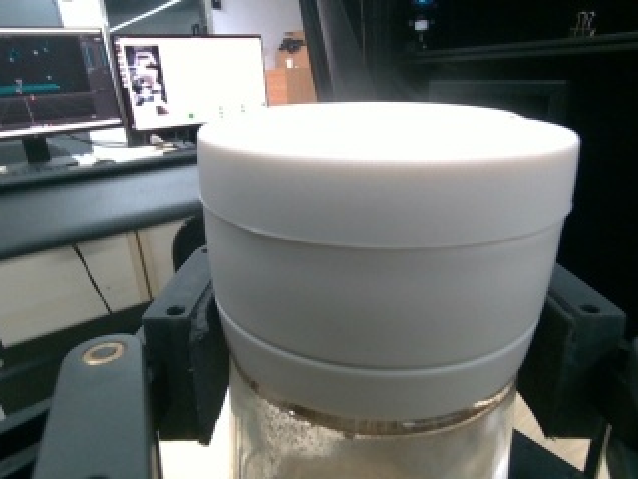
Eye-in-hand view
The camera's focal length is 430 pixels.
the surface at (319,458) depth estimate (feet) = 0.2
the surface at (373,64) observed depth (feet) = 5.1
distance between the surface at (539,146) and the surface at (373,64) (feet) = 5.3
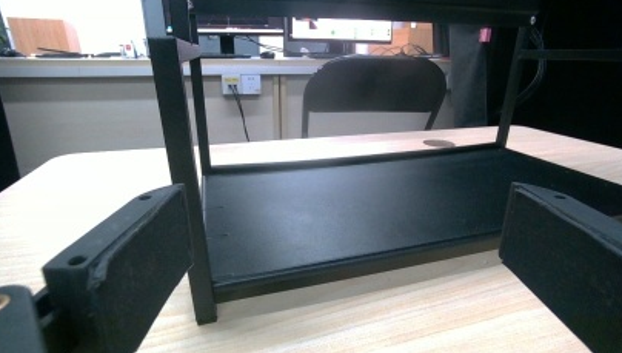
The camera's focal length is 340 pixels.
the surface at (256,110) depth estimate (feet) = 5.1
the surface at (473,255) observed depth (feet) = 0.9
distance between the surface at (256,110) and the surface at (33,259) (feet) = 4.5
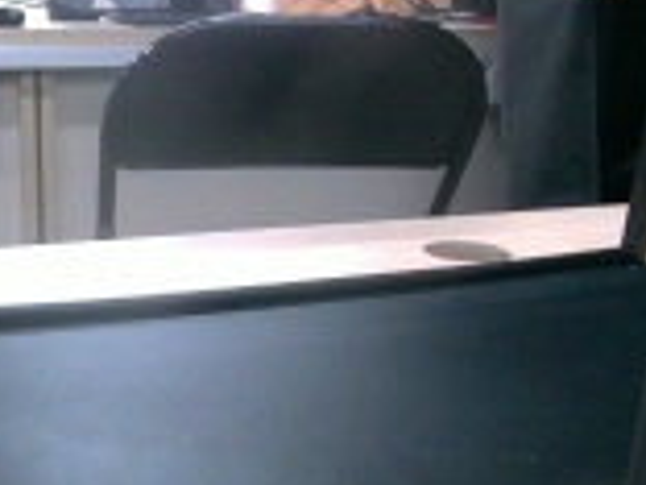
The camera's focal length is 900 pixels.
the surface at (101,60) depth estimate (feet) = 5.1
the surface at (80,18) observed depth (feet) = 6.0
distance between the surface at (101,60) and the surface at (80,18) (feet) = 1.1
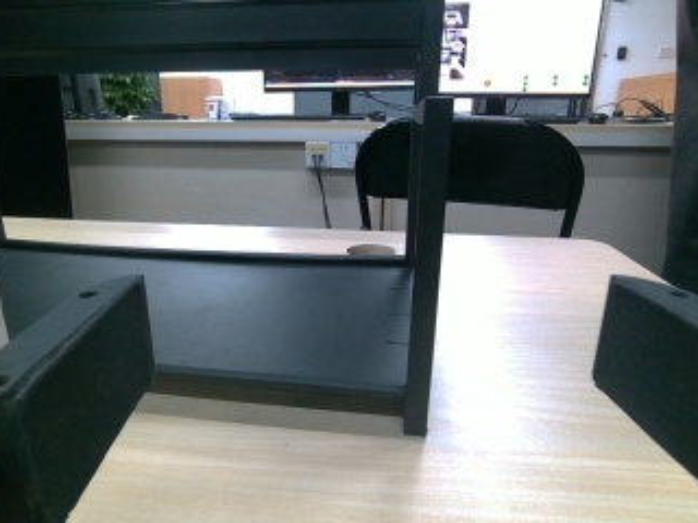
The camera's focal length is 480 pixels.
the surface at (145,497) depth estimate (feet) = 0.5
the surface at (186,271) observed depth (feet) = 1.2
distance between the surface at (203,86) and the surface at (236,306) (feet) = 12.9
